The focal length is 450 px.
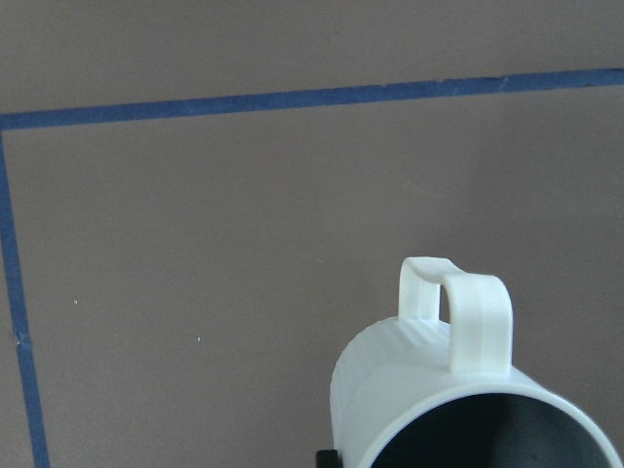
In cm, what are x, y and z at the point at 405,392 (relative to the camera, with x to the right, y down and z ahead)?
(3.2, 5.4, 15.6)

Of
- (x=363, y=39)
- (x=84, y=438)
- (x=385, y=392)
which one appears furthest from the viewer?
(x=84, y=438)

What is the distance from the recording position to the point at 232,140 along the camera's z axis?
27.0cm

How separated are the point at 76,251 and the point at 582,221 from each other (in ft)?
1.007

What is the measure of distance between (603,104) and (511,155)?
0.198ft

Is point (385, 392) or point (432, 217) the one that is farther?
point (432, 217)

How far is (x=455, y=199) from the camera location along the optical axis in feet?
0.890

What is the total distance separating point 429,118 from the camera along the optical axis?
0.267 m

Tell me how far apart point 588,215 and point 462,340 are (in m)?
0.164

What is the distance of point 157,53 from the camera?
265 mm

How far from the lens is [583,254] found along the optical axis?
273mm

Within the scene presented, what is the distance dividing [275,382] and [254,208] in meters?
0.110

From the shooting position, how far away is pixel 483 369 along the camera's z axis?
0.163 metres

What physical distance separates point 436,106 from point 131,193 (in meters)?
0.189

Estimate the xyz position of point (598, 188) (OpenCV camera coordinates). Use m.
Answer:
(0.170, -0.029, 0.269)

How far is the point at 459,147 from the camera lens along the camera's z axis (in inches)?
10.56

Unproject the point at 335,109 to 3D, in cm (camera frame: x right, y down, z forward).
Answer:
(1.4, -7.5, 26.7)

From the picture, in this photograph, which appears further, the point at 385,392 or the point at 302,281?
the point at 302,281

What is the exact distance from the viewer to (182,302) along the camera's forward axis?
0.280 m

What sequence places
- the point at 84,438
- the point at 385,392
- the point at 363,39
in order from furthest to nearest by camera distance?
the point at 84,438
the point at 363,39
the point at 385,392

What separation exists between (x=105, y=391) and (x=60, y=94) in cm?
18.4

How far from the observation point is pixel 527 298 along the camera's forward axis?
27.6 centimetres
